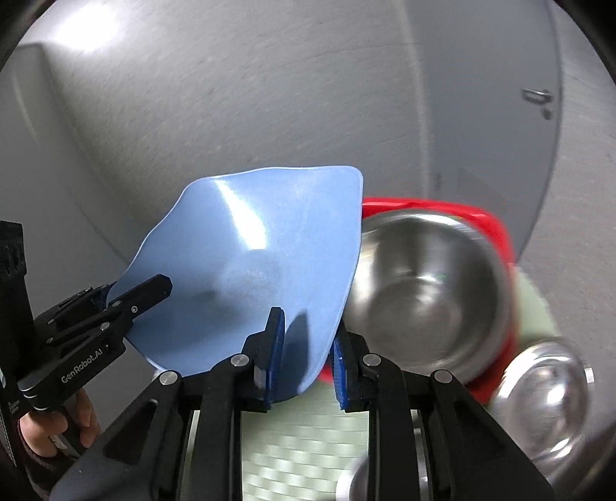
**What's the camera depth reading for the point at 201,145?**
1021 mm

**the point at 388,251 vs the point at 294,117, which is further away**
the point at 294,117

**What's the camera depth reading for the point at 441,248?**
224 mm

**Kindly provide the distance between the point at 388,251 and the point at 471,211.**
118 mm

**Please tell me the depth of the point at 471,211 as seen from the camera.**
225 mm

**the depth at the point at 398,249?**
243 mm

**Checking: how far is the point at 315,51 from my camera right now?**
851 mm

